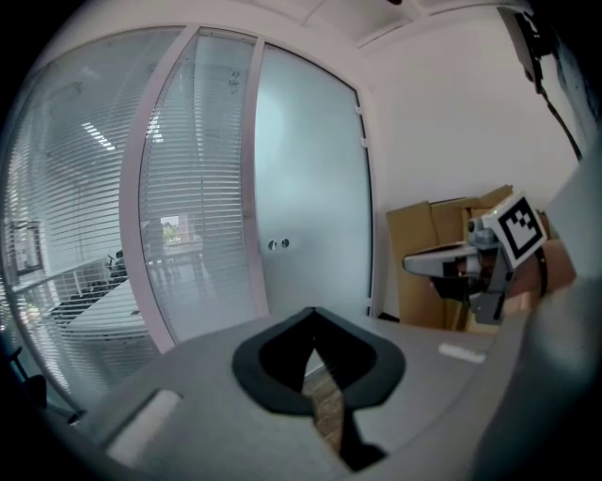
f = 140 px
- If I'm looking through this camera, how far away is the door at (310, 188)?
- That's 0.694 m.
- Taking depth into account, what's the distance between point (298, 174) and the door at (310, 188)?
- It's about 0.094 m.
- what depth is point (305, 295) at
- The depth is 0.714 m.
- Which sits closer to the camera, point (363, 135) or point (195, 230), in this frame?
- Point (195, 230) sits closer.
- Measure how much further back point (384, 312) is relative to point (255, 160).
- Around 0.661 m, I think.
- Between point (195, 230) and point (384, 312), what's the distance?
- I'd say 1.576 m.
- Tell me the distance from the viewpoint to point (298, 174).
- About 0.650 m.
